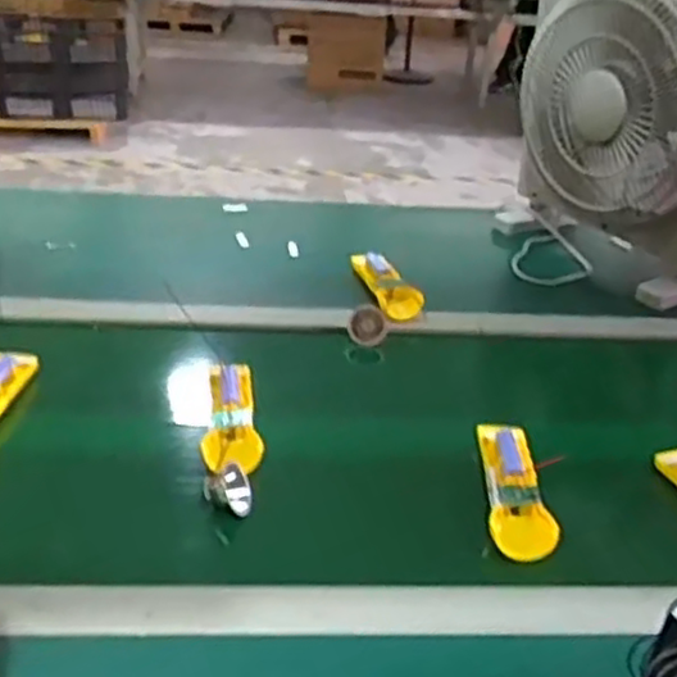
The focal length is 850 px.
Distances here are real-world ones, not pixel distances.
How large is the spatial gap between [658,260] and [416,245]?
0.39 meters

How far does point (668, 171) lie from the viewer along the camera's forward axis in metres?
1.09

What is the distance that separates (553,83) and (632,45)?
12.7 cm

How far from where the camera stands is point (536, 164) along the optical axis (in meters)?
1.22

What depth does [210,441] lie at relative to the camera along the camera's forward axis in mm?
733

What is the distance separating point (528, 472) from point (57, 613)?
0.39 metres

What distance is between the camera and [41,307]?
2.787 feet

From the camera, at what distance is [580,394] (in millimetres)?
1101

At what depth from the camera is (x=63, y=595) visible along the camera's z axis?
604mm

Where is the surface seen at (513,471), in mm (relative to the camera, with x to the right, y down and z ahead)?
(150, 113, 726)

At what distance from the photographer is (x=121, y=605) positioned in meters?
0.60

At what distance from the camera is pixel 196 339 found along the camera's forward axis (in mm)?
1000

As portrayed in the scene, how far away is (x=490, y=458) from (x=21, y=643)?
1.332ft

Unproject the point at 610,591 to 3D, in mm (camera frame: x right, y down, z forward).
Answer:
(195, 181, 608)

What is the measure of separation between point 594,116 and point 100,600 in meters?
0.84

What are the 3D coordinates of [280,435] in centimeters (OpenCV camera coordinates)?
(-6.8, 11.4, 100.2)

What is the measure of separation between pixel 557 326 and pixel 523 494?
1.219ft

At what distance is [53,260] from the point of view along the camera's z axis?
110.4 centimetres
